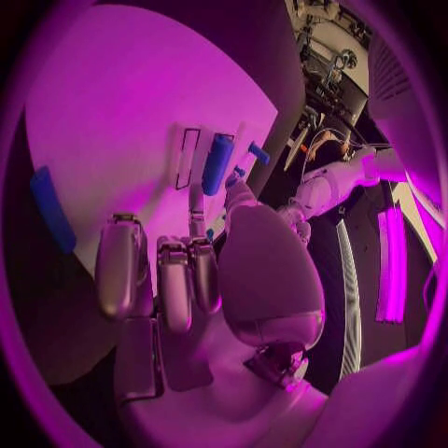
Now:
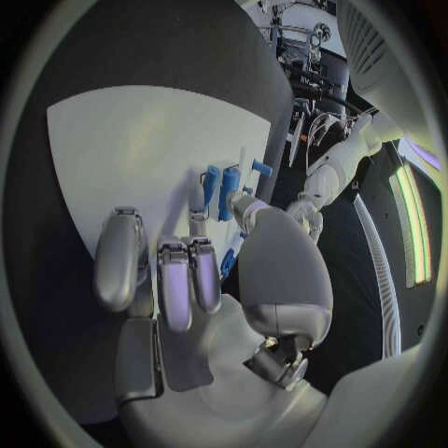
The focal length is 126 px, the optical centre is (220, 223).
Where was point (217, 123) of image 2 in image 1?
[221, 81]
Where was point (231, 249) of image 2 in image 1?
[210, 229]
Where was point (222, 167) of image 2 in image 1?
[214, 130]
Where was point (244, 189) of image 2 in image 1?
[235, 168]
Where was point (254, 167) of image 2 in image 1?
[251, 149]
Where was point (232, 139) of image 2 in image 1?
[234, 107]
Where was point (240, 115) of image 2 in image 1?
[247, 86]
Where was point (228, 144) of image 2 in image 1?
[227, 110]
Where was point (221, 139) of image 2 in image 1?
[221, 101]
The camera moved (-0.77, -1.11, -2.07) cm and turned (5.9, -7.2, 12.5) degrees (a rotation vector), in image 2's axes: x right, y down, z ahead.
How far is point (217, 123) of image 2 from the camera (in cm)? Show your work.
In image 1: (221, 81)
Lens distortion: too large to triangulate
Depth: about 13.4 cm
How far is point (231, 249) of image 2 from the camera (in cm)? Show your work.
In image 1: (210, 229)
Lens distortion: too large to triangulate
Depth: about 36.5 cm
